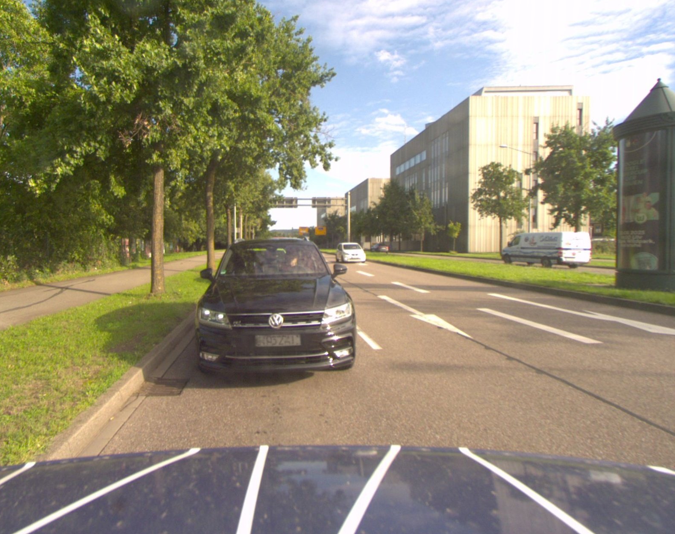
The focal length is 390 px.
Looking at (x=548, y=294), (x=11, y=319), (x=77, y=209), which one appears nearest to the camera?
(x=11, y=319)

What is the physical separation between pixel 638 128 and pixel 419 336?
854 centimetres

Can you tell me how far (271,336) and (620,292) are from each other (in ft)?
36.8

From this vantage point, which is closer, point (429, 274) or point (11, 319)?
point (11, 319)

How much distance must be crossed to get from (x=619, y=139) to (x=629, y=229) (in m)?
2.41

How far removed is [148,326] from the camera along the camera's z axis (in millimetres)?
6785

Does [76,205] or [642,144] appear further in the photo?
[76,205]

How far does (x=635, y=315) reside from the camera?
30.9 ft

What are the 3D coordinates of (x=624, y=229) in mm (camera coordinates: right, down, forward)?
(7249, -1012, 11797)

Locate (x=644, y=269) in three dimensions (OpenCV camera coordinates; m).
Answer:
(7.41, 0.03, 11.41)

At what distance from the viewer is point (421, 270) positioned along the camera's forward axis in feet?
68.3

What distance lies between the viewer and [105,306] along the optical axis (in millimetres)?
8841

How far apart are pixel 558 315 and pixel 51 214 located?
15.8m

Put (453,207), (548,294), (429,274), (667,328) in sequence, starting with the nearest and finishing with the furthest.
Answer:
(667,328)
(548,294)
(429,274)
(453,207)

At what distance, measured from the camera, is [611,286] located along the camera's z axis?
1331 centimetres

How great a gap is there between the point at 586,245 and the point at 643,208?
1535cm

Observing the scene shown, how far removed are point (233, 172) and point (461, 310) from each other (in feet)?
50.9

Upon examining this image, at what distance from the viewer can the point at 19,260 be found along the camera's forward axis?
35.7 ft

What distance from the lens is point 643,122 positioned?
11141 mm

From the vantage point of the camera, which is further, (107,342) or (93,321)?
(93,321)

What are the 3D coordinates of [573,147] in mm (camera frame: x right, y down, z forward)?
(16434, -8638, 31542)

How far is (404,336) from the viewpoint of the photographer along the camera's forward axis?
720cm

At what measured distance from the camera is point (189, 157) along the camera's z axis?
9517 millimetres
